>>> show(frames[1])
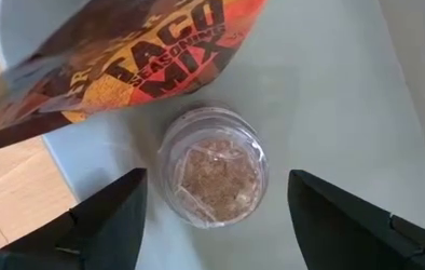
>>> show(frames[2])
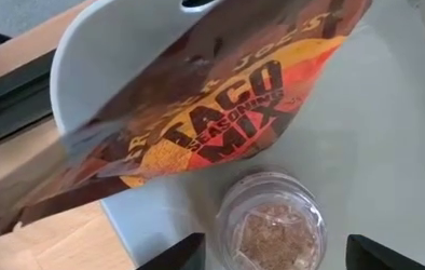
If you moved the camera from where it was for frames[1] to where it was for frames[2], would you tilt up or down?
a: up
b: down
a
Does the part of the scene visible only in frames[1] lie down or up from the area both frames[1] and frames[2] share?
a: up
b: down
b
